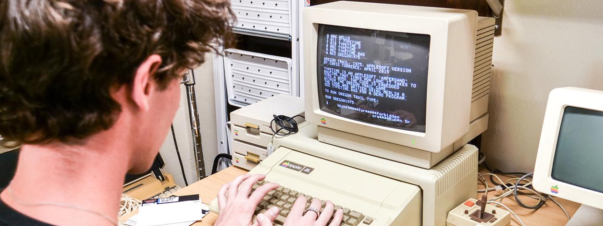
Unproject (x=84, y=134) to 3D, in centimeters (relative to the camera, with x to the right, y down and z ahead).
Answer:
(-28, 3, 70)

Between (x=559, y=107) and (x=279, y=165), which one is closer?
(x=559, y=107)

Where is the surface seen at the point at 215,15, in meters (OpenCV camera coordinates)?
(-0.12, -0.13, 0.75)

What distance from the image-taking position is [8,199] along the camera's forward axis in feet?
2.37

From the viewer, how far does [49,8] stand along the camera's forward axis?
0.63 metres

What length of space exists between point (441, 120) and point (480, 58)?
0.26 meters

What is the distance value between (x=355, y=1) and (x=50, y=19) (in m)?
1.17

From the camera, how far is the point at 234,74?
2218 millimetres

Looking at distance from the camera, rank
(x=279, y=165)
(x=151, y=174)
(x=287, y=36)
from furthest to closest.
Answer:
(x=151, y=174) → (x=287, y=36) → (x=279, y=165)

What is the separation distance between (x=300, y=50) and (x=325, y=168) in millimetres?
643

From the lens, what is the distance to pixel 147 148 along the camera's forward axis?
80cm

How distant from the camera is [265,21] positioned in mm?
2021

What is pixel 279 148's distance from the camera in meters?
1.58

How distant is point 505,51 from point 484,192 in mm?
415

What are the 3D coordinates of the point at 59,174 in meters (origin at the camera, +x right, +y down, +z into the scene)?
(-0.31, 0.08, 0.71)

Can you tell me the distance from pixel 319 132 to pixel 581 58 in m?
0.73

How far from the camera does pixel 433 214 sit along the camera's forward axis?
130cm

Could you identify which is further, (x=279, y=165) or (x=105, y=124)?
(x=279, y=165)

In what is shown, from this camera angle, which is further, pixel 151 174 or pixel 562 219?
pixel 151 174

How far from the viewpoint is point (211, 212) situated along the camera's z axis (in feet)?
4.74

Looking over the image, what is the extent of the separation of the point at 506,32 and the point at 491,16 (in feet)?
0.23

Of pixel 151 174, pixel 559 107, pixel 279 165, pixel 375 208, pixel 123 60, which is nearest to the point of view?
pixel 123 60

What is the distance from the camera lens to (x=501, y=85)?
1632 mm
